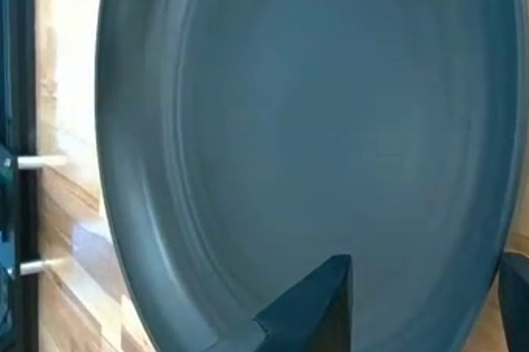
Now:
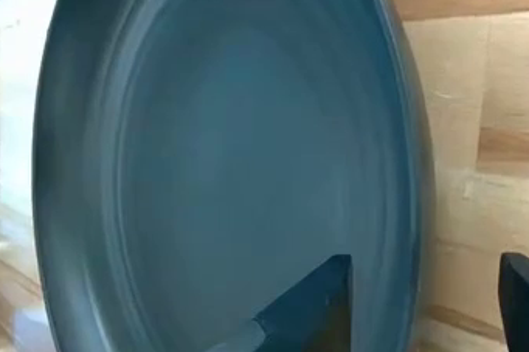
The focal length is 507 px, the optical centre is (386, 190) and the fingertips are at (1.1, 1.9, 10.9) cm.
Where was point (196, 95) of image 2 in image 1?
[262, 7]
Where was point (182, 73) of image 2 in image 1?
out of view
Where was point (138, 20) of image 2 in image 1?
out of view
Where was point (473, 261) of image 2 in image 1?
out of view
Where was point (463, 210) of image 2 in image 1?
out of view
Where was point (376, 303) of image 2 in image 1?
[445, 242]
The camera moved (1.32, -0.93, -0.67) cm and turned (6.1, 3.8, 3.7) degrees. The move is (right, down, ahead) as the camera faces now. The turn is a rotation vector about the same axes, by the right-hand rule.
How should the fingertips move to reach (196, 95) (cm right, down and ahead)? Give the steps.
Match in image 1: (262, 7)
Lens distortion: small
Without the rotation = (262, 7) rotated by (-6.1, -3.8, -3.7) degrees = (220, 72)
Shift in x = 220 - 196 = 24 px
Pixels from centre = 220 - 386 = -166 px
Depth = (focal length × move right - pixels from centre × move ahead) / shift = (507 × 1.32 - (-166) × (-0.67)) / 24 = (669.24 - 111.22) / 24 = 558.02 / 24 = 23.3 cm
Right of the camera = (x - centre x) × depth / focal length = (196 - 386) × 23.3 / 507 = -8.7 cm
Down from the camera = (y - centre y) × depth / focal length = (95 - 190) × 23.3 / 507 = -4.4 cm
From the fingertips = (right, down, depth) - fingertips = (-8.7, -4.4, 23.3) - (1.1, 1.9, 10.9) = (-9.8, -6.3, 12.4) cm
Is that point where the fingertips would close? no
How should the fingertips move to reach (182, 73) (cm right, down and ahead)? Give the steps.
Match in image 1: out of view, so can't triangulate
Depth ≈ 22.7 cm
Right of the camera = (x - centre x) × depth / focal length = (182 - 386) × 22.7 / 507 = -9.1 cm
Down from the camera = (y - centre y) × depth / focal length = (73 - 190) × 22.7 / 507 = -5.2 cm
From the fingertips = (right, down, depth) - fingertips = (-9.1, -5.2, 22.7) - (1.1, 1.9, 10.9) = (-10.2, -7.1, 11.8) cm
Is that point where the fingertips would close? no
